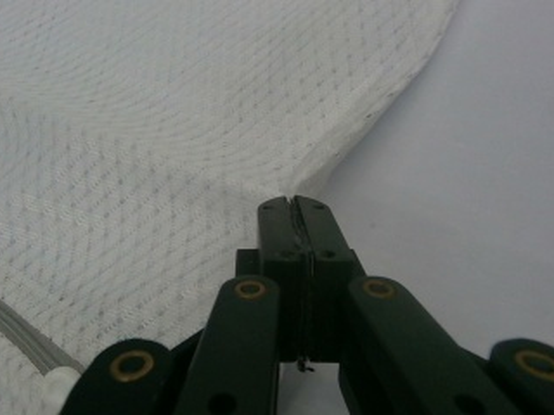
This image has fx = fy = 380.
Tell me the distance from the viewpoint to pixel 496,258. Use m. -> Around 0.133 m.
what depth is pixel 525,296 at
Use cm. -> Around 12.9 cm.
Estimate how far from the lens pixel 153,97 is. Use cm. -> Around 16.7 cm.
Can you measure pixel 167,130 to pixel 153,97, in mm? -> Around 21 mm.
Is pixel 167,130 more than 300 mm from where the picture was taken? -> No.
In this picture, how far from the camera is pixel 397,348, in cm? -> Around 5.6 cm.
